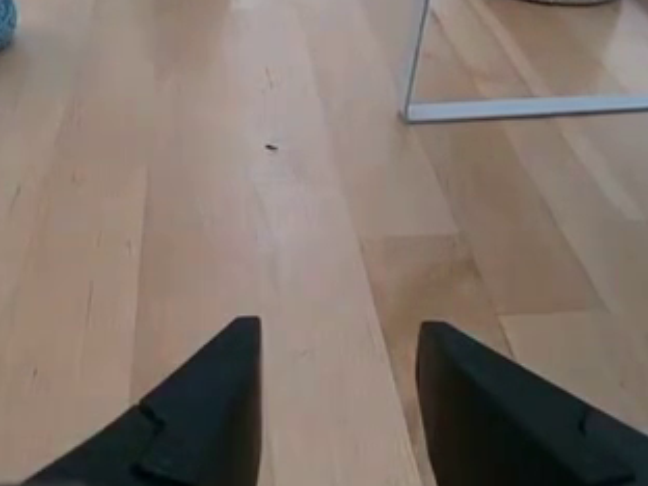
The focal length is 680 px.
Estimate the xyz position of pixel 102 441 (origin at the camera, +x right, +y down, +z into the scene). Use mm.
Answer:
(-22, 20, 66)

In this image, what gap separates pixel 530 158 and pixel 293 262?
5.75 inches

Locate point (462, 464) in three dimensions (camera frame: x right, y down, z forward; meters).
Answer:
(0.018, 0.028, 0.088)

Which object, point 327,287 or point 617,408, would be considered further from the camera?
point 327,287

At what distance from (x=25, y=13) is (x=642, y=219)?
388mm

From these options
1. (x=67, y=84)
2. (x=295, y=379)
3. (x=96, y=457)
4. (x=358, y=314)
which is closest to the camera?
(x=96, y=457)

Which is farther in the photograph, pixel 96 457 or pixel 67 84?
pixel 67 84

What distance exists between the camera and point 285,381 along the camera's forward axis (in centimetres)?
23.7

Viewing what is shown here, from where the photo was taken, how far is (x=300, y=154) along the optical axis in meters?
0.339

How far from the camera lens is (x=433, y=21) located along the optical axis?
0.465 metres

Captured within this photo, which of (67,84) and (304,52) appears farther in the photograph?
(304,52)

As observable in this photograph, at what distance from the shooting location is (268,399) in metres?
0.230

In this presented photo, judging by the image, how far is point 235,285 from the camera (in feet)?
0.882

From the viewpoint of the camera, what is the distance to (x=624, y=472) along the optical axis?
6.3 cm

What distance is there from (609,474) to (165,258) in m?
0.233

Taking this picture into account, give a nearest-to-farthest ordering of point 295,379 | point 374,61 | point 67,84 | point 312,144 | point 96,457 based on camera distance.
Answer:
point 96,457 → point 295,379 → point 312,144 → point 67,84 → point 374,61

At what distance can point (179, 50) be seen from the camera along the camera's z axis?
1.343 feet

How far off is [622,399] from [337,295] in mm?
108

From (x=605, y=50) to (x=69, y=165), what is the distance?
1.128 feet

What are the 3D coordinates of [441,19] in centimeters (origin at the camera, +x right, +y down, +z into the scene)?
(8.0, -15.3, 46.9)

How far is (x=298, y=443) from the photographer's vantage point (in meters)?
0.219

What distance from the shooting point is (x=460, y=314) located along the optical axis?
0.267 m

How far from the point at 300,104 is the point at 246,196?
0.086 m
